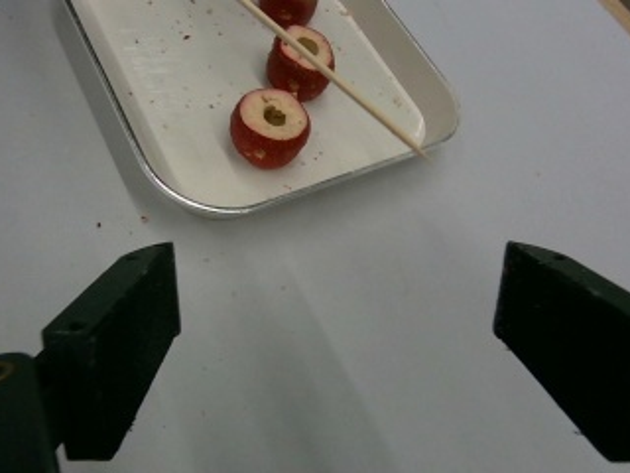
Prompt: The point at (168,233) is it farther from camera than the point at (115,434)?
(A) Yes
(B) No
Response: (A)

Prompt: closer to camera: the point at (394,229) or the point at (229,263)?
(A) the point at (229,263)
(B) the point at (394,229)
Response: (A)

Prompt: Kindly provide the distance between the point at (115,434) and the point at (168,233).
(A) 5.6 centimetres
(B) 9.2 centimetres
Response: (B)

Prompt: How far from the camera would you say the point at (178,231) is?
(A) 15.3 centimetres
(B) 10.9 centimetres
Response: (A)

